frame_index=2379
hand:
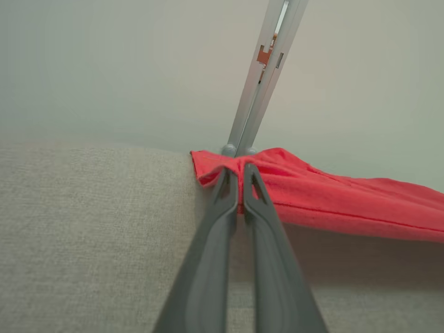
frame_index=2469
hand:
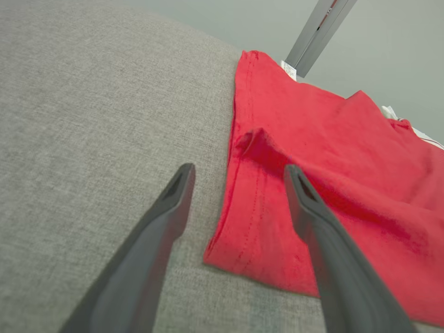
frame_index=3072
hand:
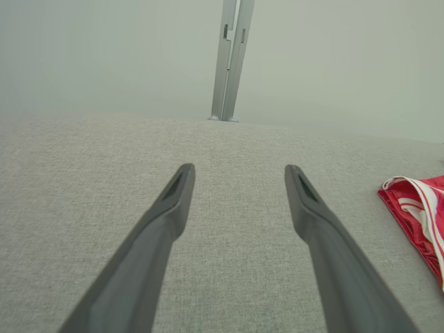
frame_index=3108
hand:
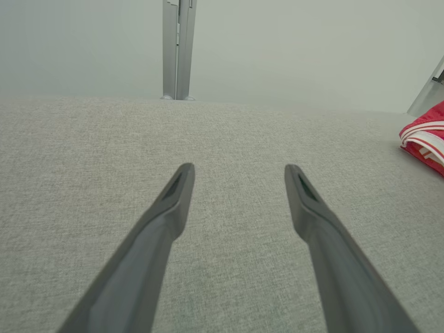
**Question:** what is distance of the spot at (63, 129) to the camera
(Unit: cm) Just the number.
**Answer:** 24.1

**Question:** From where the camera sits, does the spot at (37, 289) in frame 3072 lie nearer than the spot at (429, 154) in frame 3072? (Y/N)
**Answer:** Y

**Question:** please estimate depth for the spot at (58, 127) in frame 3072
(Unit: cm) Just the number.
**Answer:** 32.2

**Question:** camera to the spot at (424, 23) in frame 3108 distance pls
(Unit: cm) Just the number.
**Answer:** 67.5

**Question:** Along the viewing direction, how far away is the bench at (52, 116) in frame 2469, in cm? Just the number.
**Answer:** 13.3

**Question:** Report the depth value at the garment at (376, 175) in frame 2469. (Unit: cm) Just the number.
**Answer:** 19.4

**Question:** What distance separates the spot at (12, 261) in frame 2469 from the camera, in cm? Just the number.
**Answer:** 9.0

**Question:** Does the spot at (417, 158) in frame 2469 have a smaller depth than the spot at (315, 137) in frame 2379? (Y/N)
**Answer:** Y

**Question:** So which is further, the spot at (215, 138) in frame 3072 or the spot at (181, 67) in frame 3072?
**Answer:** spot at (181, 67) in frame 3072

